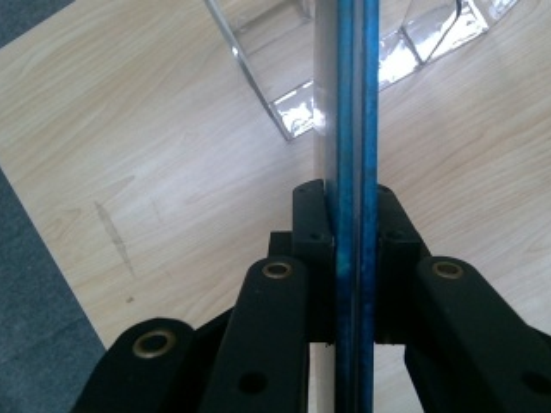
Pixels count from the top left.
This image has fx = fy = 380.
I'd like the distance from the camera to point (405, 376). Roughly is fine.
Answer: 39 cm
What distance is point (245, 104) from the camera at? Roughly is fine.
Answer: 40 cm
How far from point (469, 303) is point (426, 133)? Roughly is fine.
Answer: 35 cm
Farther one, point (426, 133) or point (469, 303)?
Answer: point (426, 133)
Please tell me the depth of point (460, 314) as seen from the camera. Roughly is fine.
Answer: 6 cm
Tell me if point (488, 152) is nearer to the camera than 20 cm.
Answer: no
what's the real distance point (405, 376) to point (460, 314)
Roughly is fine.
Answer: 38 cm
